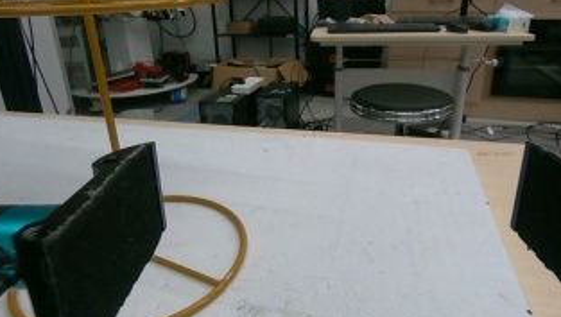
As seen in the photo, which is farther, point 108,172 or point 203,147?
point 203,147

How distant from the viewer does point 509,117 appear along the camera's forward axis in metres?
2.346

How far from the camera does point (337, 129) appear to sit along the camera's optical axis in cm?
196.3

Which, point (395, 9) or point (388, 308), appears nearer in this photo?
point (388, 308)

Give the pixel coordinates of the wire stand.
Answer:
(187,271)

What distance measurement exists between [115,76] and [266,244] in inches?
117.34

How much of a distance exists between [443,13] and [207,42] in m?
2.021

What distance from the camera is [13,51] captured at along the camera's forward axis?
1.201 m

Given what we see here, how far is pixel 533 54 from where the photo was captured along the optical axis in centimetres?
222.1

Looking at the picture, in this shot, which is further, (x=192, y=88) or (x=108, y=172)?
(x=192, y=88)

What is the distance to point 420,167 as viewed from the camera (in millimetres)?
406

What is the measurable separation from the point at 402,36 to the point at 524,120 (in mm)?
1455

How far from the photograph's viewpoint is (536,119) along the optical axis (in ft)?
7.553

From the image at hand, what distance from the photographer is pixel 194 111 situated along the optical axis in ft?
9.019

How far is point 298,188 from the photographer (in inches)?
14.83

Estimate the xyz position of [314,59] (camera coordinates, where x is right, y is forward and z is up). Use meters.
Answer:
(0.264, 2.946, 0.758)

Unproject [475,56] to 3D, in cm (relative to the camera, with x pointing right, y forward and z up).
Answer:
(119.1, 228.9, 62.2)

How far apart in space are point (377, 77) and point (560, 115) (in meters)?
1.285
